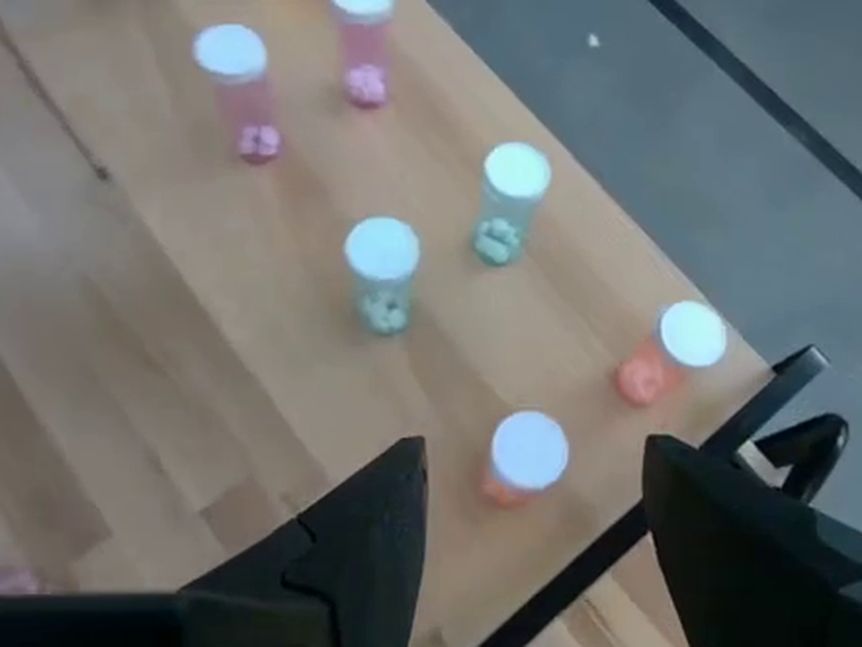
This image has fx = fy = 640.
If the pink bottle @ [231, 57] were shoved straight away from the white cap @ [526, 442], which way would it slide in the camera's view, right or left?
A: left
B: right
A

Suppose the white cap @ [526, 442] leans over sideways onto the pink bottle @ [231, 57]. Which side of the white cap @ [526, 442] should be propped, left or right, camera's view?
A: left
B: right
A

